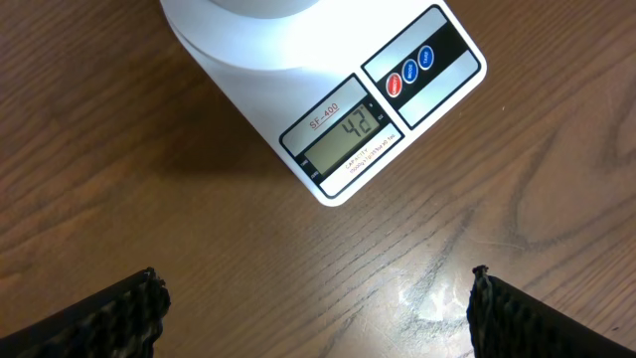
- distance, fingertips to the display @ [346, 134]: 0.14m
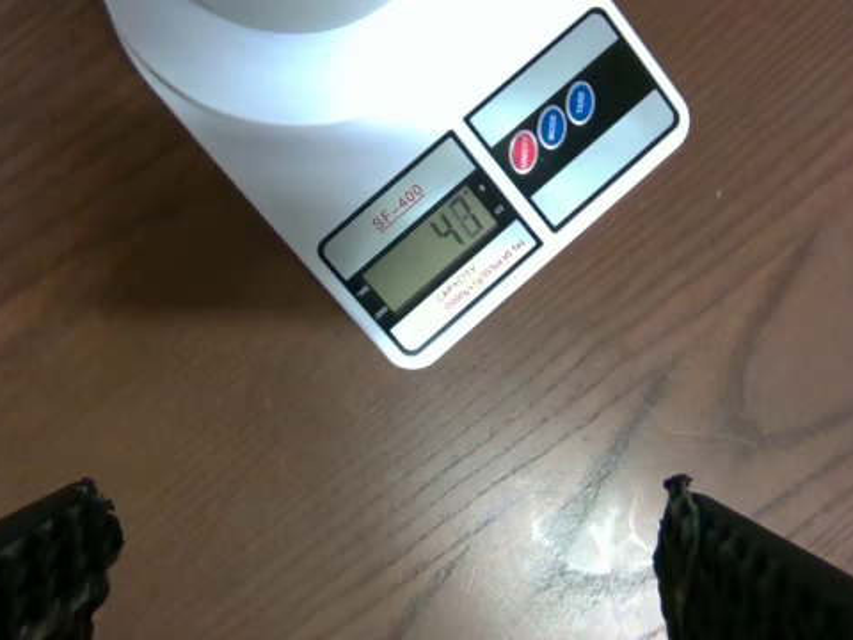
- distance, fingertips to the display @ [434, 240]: 0.14m
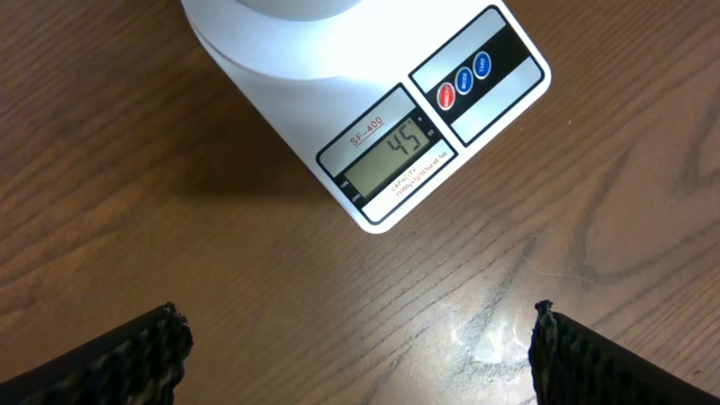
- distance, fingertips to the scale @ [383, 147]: 0.14m
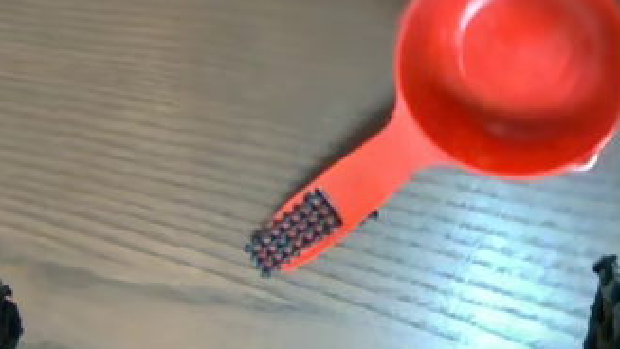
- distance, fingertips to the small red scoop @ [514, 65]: 0.12m
